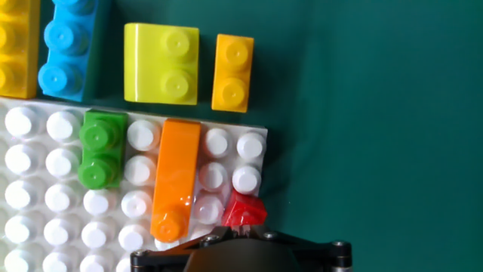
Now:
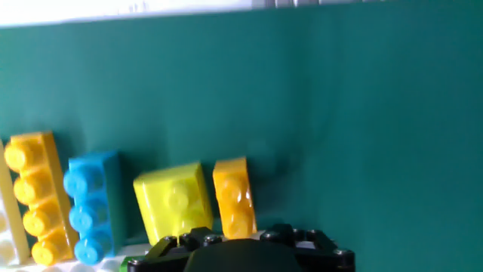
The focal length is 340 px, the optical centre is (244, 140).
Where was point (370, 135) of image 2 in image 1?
[371, 53]
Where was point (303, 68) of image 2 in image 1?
out of view
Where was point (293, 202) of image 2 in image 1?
[282, 103]
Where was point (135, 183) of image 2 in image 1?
[127, 24]
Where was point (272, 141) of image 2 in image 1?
[278, 32]
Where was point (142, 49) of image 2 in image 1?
out of view
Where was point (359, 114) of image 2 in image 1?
[367, 29]
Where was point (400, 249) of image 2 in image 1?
[369, 178]
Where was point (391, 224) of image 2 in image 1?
[368, 149]
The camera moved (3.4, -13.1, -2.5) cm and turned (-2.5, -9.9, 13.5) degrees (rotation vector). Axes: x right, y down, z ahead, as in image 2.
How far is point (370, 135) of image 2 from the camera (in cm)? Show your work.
In image 1: (371, 53)
Lens distortion: small
Without the rotation = (371, 53) rotated by (2.5, 9.9, -13.5) degrees = (416, -8)
Parallax in y = -8 − 135 = -143 px
Pixels from centre = -8 − 140 = -148 px
Depth = (focal length × move down − pixels from centre × move ahead) / parallax = (340 × (-13.1) − (-148) × (-2.5)) / (-143) = (-4454 − 370) / (-143) = -4824 / (-143) = 33.7 cm
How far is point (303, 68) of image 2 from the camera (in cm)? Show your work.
In image 1: out of view, so can't triangulate
Depth by eye ≈ 32.7 cm
